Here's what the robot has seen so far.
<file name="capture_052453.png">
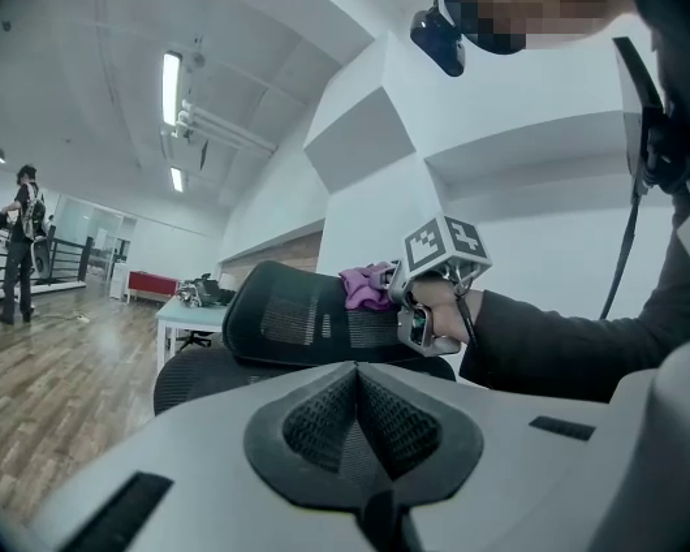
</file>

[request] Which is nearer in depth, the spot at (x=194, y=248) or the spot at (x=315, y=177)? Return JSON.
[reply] {"answer": "spot at (x=315, y=177)"}
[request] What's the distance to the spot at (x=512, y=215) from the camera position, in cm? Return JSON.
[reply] {"answer_cm": 42.2}
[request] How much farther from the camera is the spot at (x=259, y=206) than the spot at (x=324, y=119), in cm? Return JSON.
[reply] {"answer_cm": 146.1}
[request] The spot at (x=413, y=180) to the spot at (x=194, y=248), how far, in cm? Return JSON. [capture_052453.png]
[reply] {"answer_cm": 510.7}
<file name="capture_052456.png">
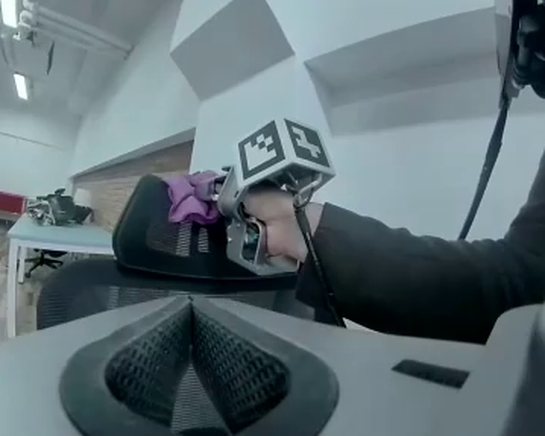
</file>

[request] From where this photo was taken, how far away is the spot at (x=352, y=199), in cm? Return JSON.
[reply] {"answer_cm": 63.5}
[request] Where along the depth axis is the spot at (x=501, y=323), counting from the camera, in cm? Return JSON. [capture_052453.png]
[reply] {"answer_cm": 17.6}
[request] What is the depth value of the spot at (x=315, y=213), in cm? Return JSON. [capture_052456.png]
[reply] {"answer_cm": 25.1}
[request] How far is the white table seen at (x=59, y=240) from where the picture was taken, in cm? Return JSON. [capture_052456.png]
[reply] {"answer_cm": 99.3}
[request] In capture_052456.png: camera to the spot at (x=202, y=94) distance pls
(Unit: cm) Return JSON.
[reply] {"answer_cm": 74.0}
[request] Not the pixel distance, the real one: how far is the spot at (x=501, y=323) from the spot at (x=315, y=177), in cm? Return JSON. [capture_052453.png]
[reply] {"answer_cm": 120.9}
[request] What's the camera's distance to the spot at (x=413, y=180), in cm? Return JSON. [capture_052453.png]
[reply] {"answer_cm": 47.6}
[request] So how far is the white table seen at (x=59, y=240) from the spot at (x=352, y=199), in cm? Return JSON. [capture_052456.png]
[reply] {"answer_cm": 151.9}
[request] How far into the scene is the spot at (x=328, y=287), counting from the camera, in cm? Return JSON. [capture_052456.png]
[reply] {"answer_cm": 24.3}
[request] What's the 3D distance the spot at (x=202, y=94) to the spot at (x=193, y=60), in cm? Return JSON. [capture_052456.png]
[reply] {"answer_cm": 13.6}
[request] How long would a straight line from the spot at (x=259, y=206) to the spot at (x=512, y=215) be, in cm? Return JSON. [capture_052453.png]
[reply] {"answer_cm": 228.5}
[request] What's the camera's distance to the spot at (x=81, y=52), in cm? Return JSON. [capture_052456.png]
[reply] {"answer_cm": 192.8}
